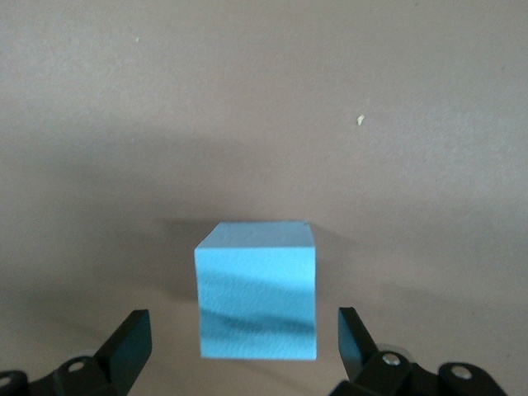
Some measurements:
the blue block at (256, 267) L-R distance from jaws (centimetres) ... 0.6 to the right
EE vertical move in image to aim at the blue block at (256, 267) ... up
the blue block at (256, 267) depth from viewpoint (centimetres) ... 15.1
